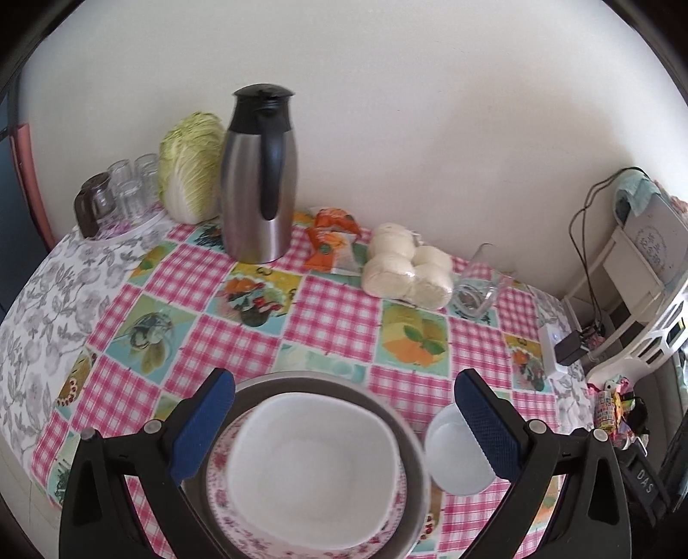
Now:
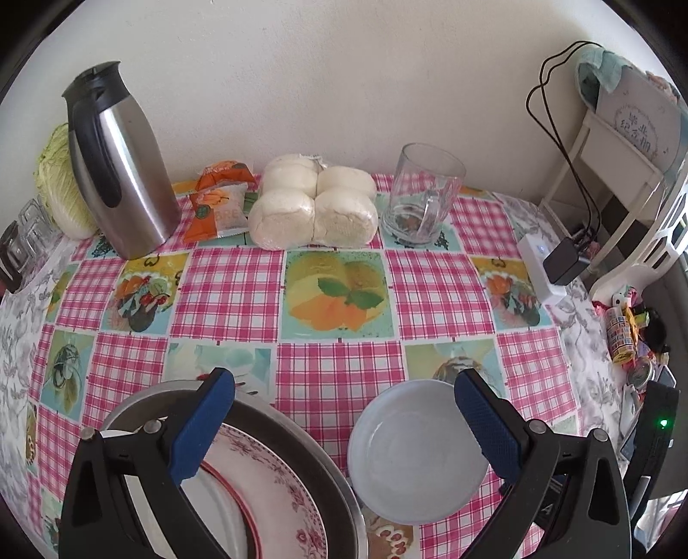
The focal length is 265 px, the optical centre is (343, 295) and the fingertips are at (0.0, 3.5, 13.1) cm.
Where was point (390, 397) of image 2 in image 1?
[442, 415]
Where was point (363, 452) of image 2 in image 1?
[426, 446]
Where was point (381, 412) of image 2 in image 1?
[437, 423]
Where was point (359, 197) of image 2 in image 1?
[446, 275]
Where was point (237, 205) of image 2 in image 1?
[350, 252]
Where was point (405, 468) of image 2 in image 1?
[443, 464]
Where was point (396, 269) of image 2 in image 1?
[455, 331]
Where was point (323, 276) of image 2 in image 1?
[407, 325]
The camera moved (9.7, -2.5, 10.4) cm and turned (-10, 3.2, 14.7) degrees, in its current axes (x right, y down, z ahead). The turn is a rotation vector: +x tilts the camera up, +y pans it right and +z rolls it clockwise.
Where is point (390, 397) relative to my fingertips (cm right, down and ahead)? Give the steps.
Match in image 1: (442, 415)
Lens distortion: too large to triangulate
Estimated depth ≈ 18.3 cm
Right of the camera ≈ 3.5 cm
Down from the camera ≈ 7.5 cm
Offset = (right, down, depth) − fingertips = (3.5, 7.5, 18.3) − (0.0, 3.5, 13.1) = (3.5, 4.0, 5.2) cm
Between the fingers? no
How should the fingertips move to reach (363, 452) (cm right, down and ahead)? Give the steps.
Match in image 1: (426, 446)
Lens distortion: too large to triangulate
Estimated depth ≈ 17.1 cm
Right of the camera ≈ 1.5 cm
Down from the camera ≈ 11.6 cm
Offset = (right, down, depth) − fingertips = (1.5, 11.6, 17.1) − (0.0, 3.5, 13.1) = (1.5, 8.1, 4.0) cm
Between the fingers? no
